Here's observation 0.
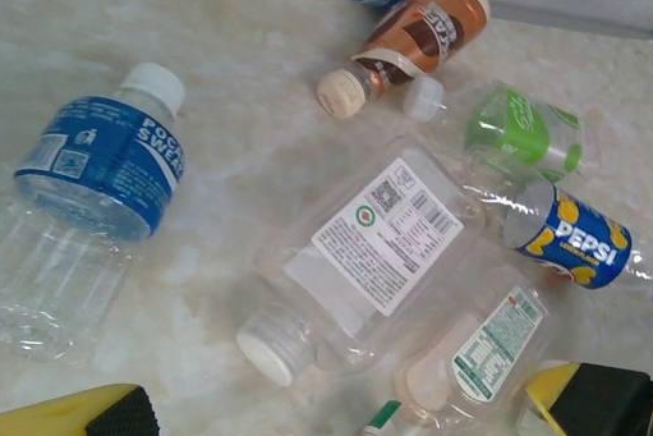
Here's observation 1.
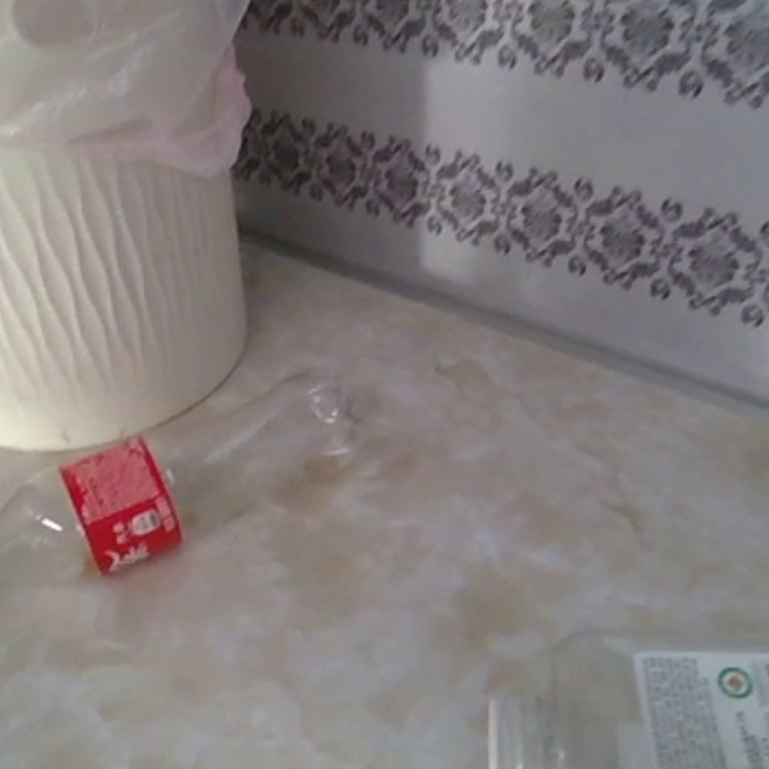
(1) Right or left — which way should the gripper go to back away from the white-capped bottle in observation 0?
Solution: right
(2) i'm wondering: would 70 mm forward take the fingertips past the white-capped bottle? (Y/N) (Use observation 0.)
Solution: N
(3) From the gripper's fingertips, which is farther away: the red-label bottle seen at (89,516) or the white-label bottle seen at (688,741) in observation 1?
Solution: red-label bottle
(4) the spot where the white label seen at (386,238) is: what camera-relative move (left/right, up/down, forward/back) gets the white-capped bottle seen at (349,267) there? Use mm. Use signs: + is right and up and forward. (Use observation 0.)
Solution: [+20, +16, +18]
